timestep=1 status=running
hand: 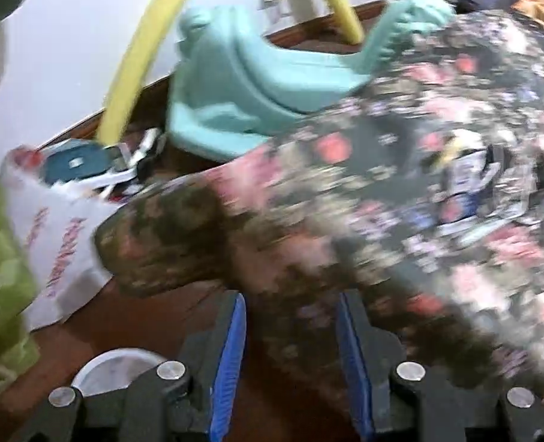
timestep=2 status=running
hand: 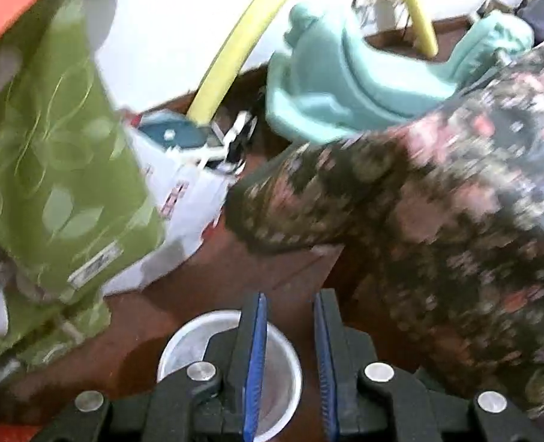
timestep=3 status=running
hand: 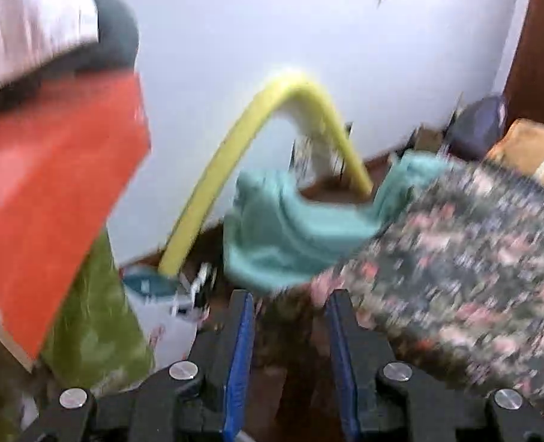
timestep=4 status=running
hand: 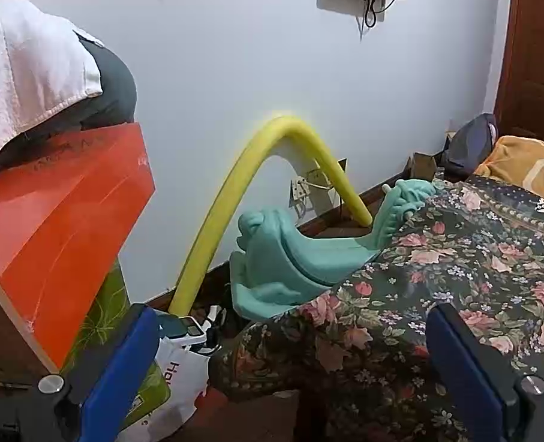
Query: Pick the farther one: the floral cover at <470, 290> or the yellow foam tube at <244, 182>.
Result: yellow foam tube
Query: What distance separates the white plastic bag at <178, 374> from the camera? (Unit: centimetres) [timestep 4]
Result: 73.9
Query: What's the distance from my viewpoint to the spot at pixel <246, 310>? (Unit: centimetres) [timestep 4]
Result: 96.2
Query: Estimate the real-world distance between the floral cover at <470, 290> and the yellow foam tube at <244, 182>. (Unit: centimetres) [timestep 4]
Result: 70.0
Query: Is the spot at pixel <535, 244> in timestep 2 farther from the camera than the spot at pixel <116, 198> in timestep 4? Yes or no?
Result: no
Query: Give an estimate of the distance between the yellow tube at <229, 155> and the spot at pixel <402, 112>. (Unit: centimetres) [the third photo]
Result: 104.5
